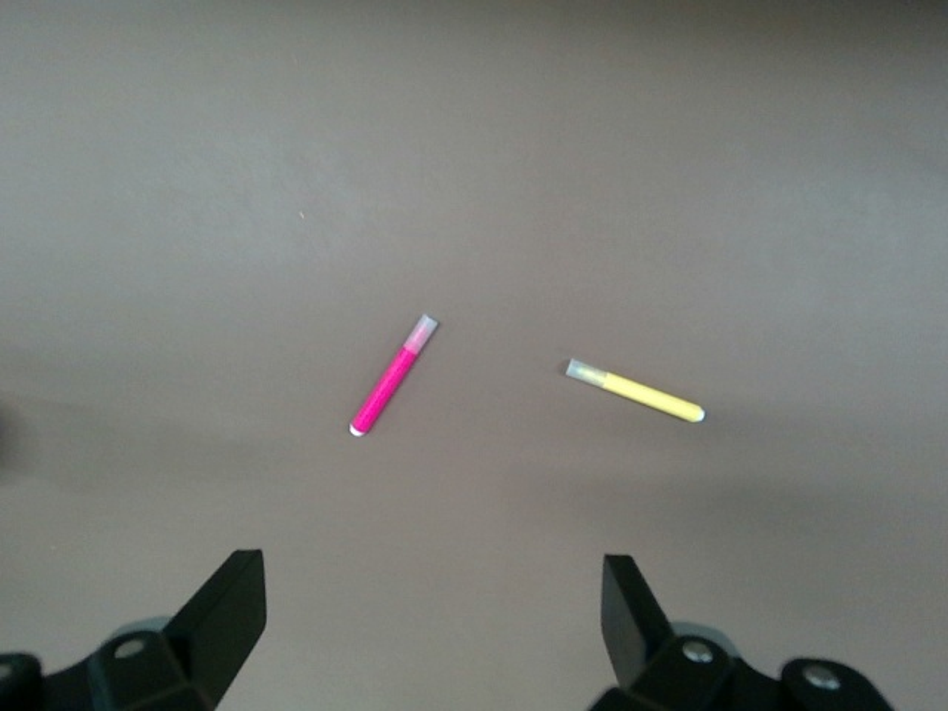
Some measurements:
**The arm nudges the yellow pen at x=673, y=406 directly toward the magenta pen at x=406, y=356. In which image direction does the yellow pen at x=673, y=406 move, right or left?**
left

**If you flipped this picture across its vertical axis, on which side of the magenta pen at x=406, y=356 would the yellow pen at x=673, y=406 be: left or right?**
left

